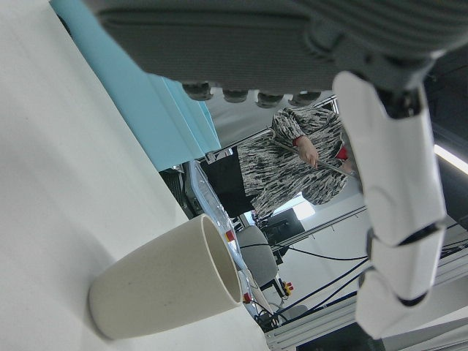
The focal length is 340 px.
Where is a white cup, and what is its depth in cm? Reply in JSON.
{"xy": [178, 281], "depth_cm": 23.7}
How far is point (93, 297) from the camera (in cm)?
26.0
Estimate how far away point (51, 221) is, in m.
0.261
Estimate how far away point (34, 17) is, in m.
0.388
